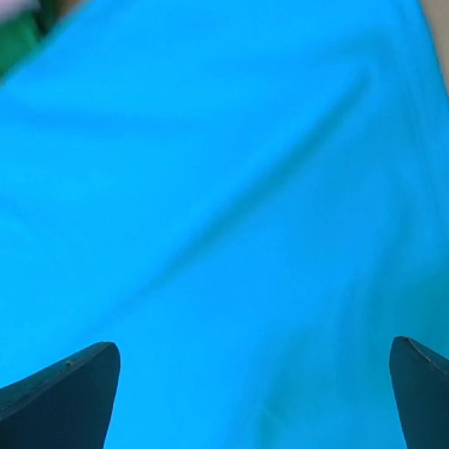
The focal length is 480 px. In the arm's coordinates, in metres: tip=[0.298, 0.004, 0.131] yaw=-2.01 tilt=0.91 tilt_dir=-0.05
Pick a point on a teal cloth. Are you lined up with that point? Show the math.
Teal cloth: at (217, 185)
Where the gripper would land, going straight down: (353, 314)
Gap right in the image ≈ -0.077 m
Gap up in the image ≈ 0.072 m
Image right, in the arm's axes = (cos(yaw), sin(yaw)) = (cos(-2.01), sin(-2.01)) = (-0.425, -0.905)
Image up, in the arm's axes = (-sin(yaw), cos(yaw)) = (0.905, -0.425)
Move = gap right * image right + gap up * image up = -0.077 * (-0.425, -0.905) + 0.072 * (0.905, -0.425) = (0.098, 0.039) m
Target = tip + move = (0.298, 0.004) + (0.098, 0.039) = (0.396, 0.043) m
Length of the move = sqrt(0.098^2 + 0.039^2) = 0.105 m
Lined up (within 0.02 m)? 0.105 >= 0.02, so no
